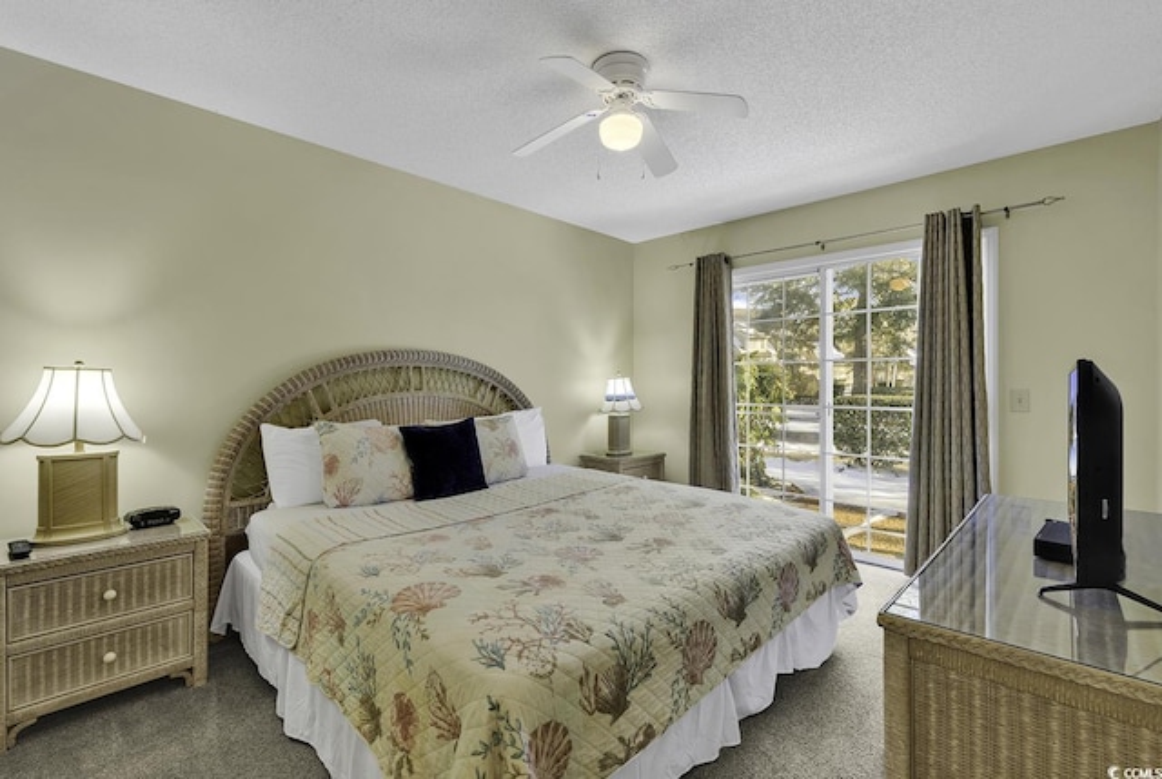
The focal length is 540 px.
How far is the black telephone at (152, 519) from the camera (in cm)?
229.9
